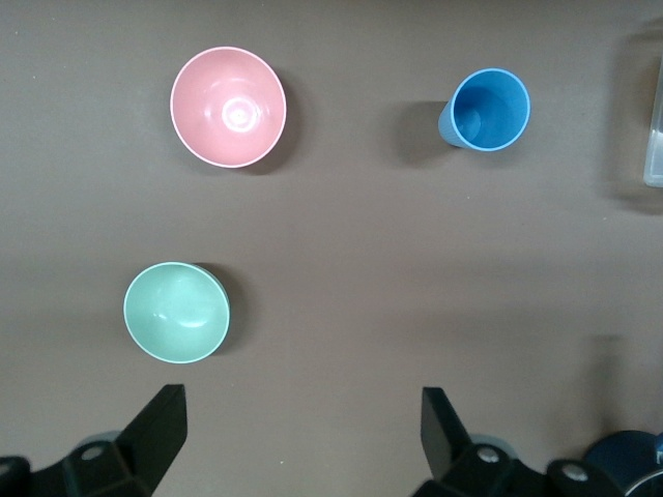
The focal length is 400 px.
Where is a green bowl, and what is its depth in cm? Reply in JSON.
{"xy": [176, 302], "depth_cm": 55.7}
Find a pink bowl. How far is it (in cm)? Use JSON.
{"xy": [226, 97], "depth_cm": 49.9}
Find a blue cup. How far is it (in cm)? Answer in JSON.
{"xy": [484, 118], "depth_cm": 50.0}
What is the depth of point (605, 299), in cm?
55.6
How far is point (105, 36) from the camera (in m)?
0.50
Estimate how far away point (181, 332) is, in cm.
55.6
